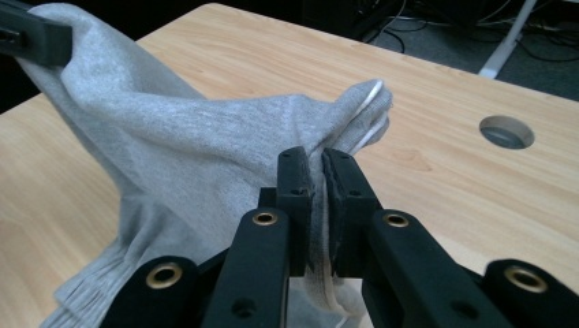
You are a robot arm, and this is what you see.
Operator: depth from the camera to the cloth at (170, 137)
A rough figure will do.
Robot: 13 cm.
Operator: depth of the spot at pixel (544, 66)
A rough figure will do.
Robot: 136 cm.
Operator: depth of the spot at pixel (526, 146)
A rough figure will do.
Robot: 29 cm.
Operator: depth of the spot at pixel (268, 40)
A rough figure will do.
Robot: 47 cm.
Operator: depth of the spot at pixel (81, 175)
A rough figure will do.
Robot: 32 cm.
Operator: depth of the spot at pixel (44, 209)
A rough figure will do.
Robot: 30 cm.
